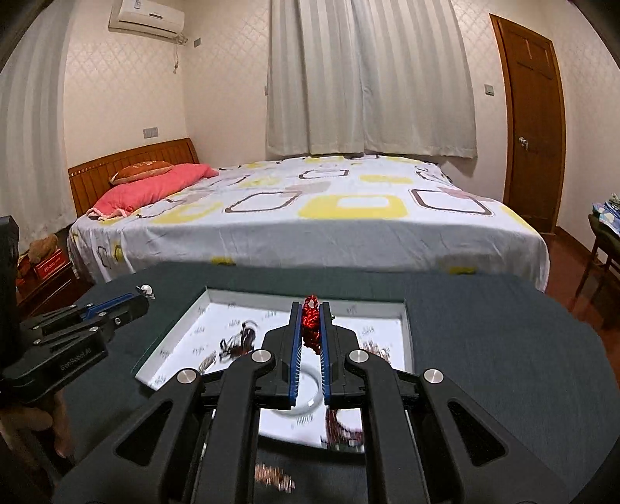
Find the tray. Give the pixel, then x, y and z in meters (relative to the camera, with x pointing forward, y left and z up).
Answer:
(407, 333), at (0.265, -0.120, -0.101)

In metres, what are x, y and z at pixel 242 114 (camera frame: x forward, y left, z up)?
(1.779, 0.587, 1.187)

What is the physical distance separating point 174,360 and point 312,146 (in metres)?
1.725

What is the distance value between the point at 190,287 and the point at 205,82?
2.167 meters

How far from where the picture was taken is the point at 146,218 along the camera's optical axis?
783mm

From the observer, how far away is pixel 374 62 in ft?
4.200

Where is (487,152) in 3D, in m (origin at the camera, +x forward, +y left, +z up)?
(1.407, -1.414, 0.796)

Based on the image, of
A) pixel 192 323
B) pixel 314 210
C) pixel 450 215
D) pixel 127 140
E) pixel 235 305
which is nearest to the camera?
pixel 192 323

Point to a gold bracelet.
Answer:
[271,475]

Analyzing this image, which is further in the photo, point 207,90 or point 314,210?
point 207,90

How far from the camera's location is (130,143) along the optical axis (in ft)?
4.430

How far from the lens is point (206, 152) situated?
79.03 inches

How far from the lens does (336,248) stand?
0.504m

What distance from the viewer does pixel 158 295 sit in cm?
44.9

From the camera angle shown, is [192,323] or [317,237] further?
[317,237]

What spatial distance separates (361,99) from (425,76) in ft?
1.767

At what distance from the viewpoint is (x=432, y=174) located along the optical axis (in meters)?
1.108

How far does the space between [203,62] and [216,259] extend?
219.6 centimetres

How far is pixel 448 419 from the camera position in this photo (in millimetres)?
43
